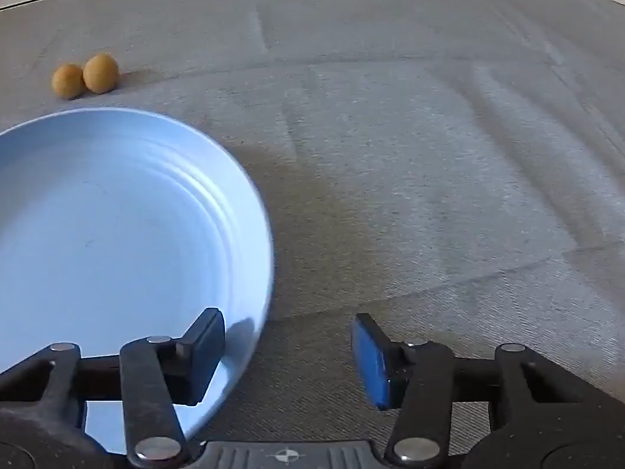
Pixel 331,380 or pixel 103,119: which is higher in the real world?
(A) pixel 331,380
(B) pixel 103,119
(B)
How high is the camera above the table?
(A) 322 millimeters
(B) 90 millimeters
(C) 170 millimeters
(C)
